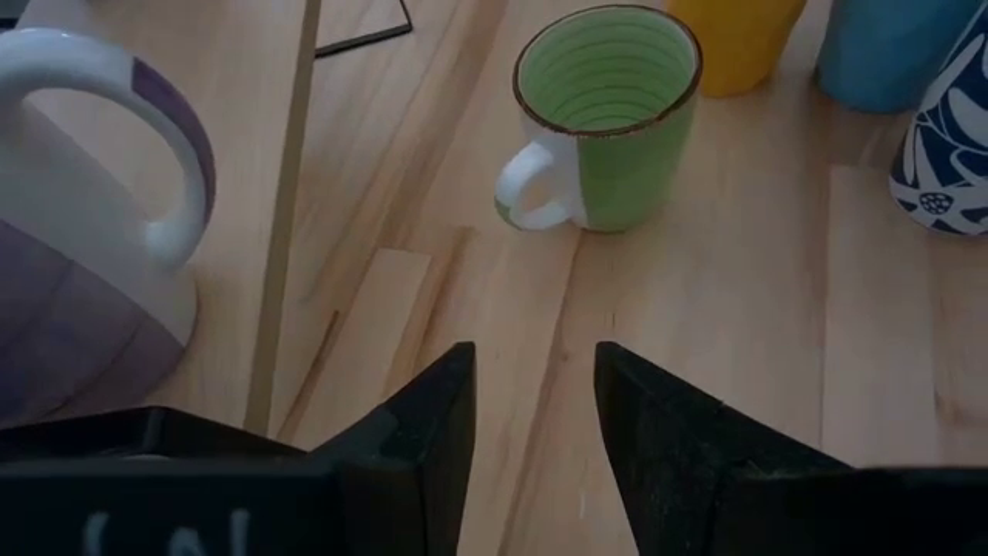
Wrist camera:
left or right to line up w/ the white handle at (53, 59)?
1: right
2: left
2
State whether the green mug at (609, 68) appears left or right of the gripper.
1: right
2: left
1
Ignoring left-right and up-down, how far ahead of the fingers along the gripper's axis is the green mug?
1: 19 cm
2: 10 cm
1
Where is the white handle at (53, 59) vertically relative to where my hand is pointing, in the wrist camera image?
1: up by 6 cm
2: down by 6 cm
1
